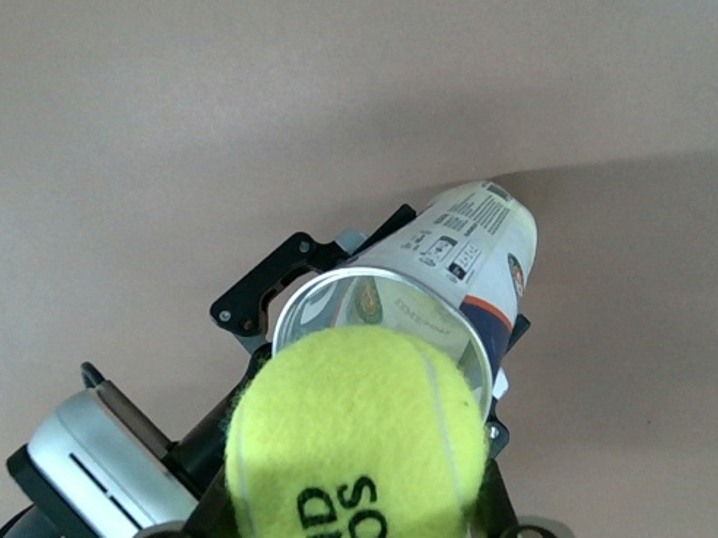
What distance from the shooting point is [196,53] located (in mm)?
401

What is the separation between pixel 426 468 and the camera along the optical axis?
4.70 inches

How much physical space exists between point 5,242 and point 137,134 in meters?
0.211

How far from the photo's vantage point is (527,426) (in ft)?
1.346

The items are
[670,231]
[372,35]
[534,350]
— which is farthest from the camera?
[534,350]

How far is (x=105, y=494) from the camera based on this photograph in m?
0.179

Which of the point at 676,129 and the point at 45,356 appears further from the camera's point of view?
the point at 45,356

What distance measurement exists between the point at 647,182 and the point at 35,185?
0.490m

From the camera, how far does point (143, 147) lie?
45.0 cm

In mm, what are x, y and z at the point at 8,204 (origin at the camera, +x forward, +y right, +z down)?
(533, -318, -58)

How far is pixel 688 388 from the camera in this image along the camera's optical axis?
352 mm

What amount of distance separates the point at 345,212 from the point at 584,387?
207 mm

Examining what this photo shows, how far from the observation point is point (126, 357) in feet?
1.797

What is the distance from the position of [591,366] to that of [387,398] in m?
0.296

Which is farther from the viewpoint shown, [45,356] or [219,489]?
[45,356]

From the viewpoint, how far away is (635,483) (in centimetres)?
39.3

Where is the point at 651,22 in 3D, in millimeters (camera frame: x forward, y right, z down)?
(289, 155, -131)

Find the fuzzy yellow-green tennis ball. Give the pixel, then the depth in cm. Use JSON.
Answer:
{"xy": [359, 474], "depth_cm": 11.6}
